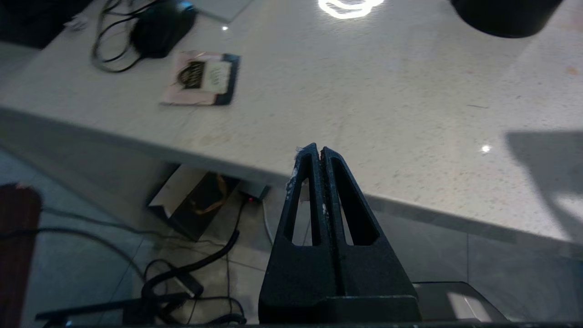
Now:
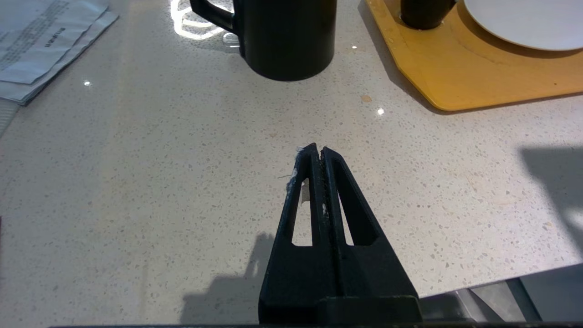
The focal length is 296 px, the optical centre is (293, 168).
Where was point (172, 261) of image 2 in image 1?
[361, 132]
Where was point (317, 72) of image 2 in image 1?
[523, 36]
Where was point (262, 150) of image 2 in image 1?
[455, 80]
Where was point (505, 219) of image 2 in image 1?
out of view
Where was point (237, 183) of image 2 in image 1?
[428, 97]
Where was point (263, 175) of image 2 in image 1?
[453, 99]
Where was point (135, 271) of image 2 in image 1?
[330, 128]
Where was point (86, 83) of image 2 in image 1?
out of view
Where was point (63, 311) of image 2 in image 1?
[272, 134]
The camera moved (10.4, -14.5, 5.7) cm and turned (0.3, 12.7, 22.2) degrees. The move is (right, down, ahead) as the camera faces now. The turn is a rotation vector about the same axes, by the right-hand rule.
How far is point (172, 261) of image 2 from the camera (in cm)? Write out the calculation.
Same point in image 1: (361, 132)
Lens distortion: small
With the camera's turn undone = (361, 132) rotated by (-0.3, -12.7, -22.2) degrees = (278, 124)
Disparity in y = 124 - 261 = -137 px
Pixels from centre = 124 - 168 = -44 px
Depth = (focal length * move down - pixels from centre * move ahead) / disparity = (296 * (-14.5) - (-44) * 5.7) / (-137) = (-4292 - (-250.8)) / (-137) = -4041.2 / (-137) = 29.5 cm
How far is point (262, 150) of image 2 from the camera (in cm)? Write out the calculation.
Same point in image 1: (455, 80)
Lens distortion: small
With the camera's turn undone = (455, 80) rotated by (-0.3, -12.7, -22.2) degrees = (339, 50)
Disparity in y = 50 - 150 = -100 px
Pixels from centre = 50 - 168 = -118 px
Depth = (focal length * move down - pixels from centre * move ahead) / disparity = (296 * (-14.5) - (-118) * 5.7) / (-100) = (-4292 - (-672.6)) / (-100) = -3619.4 / (-100) = 36.2 cm
